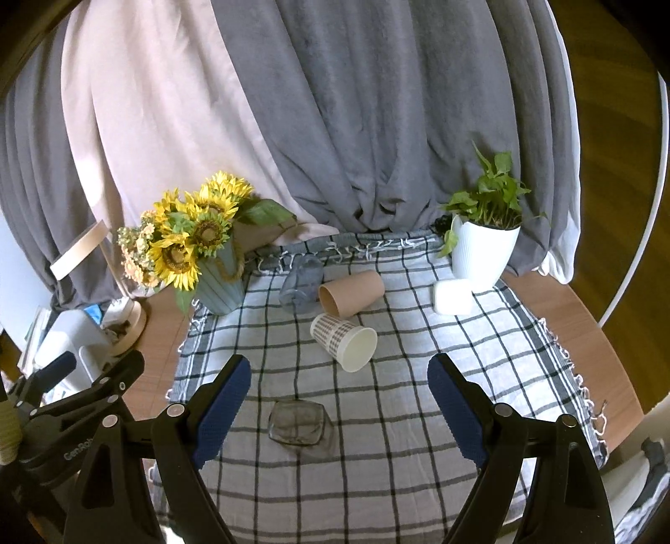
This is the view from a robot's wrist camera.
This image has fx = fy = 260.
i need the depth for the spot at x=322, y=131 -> 41.8 cm.
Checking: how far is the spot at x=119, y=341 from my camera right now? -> 44.1 cm.
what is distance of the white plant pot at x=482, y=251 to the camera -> 41.7 cm.
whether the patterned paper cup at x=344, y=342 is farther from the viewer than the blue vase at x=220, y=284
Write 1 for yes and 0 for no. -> 0
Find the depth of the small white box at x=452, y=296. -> 41.8 cm.
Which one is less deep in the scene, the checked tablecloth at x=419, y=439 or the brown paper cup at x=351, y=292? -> The checked tablecloth.
